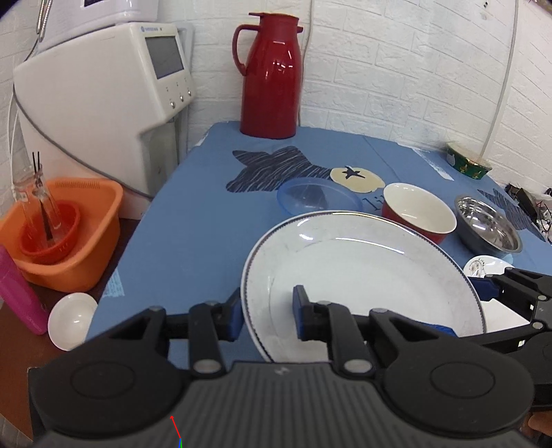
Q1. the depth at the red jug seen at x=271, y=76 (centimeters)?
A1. 48.4 centimeters

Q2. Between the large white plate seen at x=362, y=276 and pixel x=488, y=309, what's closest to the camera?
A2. the large white plate seen at x=362, y=276

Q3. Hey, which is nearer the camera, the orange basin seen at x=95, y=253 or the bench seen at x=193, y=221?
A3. the bench

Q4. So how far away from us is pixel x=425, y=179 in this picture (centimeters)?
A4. 50.6 centimeters

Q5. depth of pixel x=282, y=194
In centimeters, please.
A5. 30.5 centimeters

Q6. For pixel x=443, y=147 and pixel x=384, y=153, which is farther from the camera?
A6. pixel x=443, y=147

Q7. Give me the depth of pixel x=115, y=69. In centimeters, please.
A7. 32.6 centimeters

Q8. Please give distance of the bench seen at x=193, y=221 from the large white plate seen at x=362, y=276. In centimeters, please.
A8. 21.5 centimeters

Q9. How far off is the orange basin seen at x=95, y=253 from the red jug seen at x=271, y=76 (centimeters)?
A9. 49.5 centimeters

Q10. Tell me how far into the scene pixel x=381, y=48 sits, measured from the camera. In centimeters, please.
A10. 51.9 centimeters

